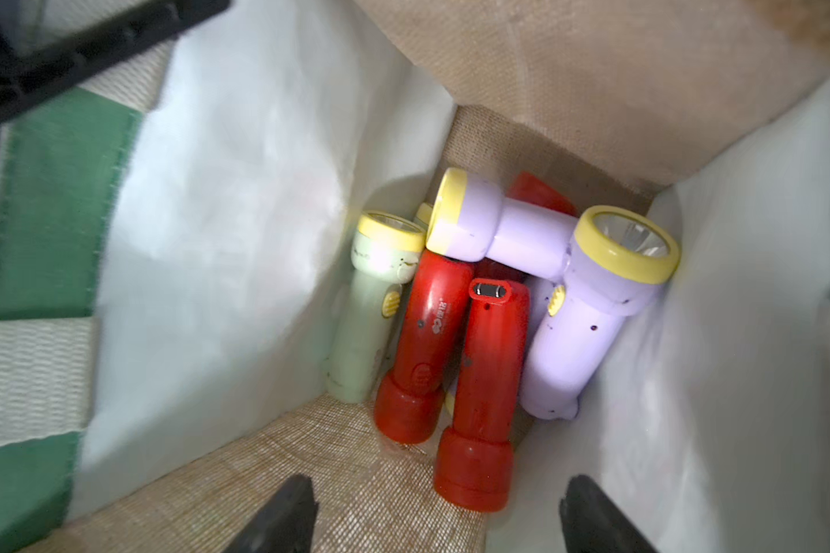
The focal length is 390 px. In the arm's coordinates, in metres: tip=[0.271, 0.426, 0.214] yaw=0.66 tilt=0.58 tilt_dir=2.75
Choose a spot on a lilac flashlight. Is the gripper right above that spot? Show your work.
Lilac flashlight: at (608, 258)
Spot straight below the gripper: (514, 386)
Gap right in the image ~ 0.044 m
Gap up in the image ~ 0.061 m
Image right, in the arm's axes = (cos(yaw), sin(yaw)) = (cos(0.66), sin(0.66)) = (0.790, 0.613)
Image up, in the arm's axes = (-sin(yaw), cos(yaw)) = (-0.613, 0.790)
Move = gap right * image right + gap up * image up = 0.044 * (0.790, 0.613) + 0.061 * (-0.613, 0.790) = (-0.003, 0.075) m
New position = tip + move = (0.271, 0.426) + (-0.003, 0.075) = (0.268, 0.501) m
Length of the move = sqrt((-0.003)**2 + 0.075**2) = 0.075 m
Lined up (within 0.02 m)? 0.075 >= 0.02, so no
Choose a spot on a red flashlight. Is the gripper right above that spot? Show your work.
Red flashlight: at (473, 467)
Spot straight below the gripper: (514, 386)
Gap right in the image ~ -0.019 m
Gap up in the image ~ -0.037 m
Image right, in the arm's axes = (cos(yaw), sin(yaw)) = (cos(0.66), sin(0.66)) = (0.790, 0.613)
Image up, in the arm's axes = (-sin(yaw), cos(yaw)) = (-0.613, 0.790)
Move = gap right * image right + gap up * image up = -0.019 * (0.790, 0.613) + (-0.037) * (-0.613, 0.790) = (0.008, -0.041) m
New position = tip + move = (0.271, 0.426) + (0.008, -0.041) = (0.279, 0.385) m
Length of the move = sqrt(0.008**2 + (-0.041)**2) = 0.042 m
Lined up (within 0.02 m)? 0.042 >= 0.02, so no
